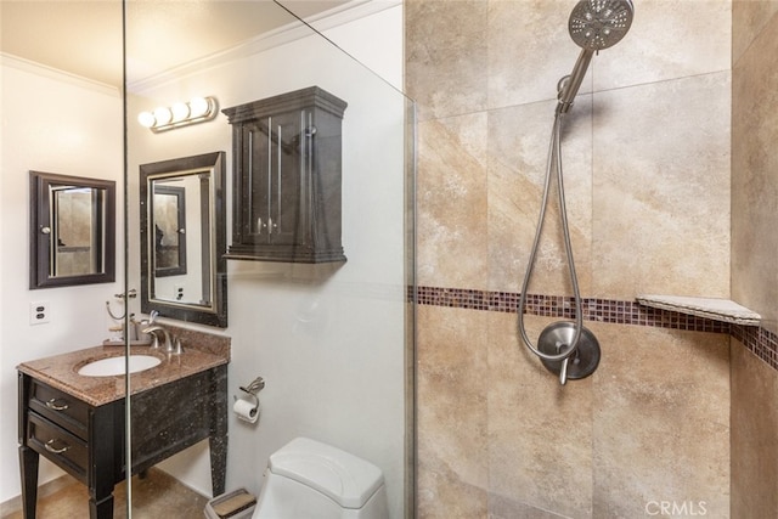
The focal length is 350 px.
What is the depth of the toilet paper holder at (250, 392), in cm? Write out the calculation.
Endpoints: (243, 396), (265, 384)
Physical span ≈ 6.4 cm
Apparent span = sqrt((265 - 243)^2 + (396 - 384)^2) = 25 px
Depth = focal length * physical span / apparent span = 350 * 6.4 / 25 = 89.6 cm
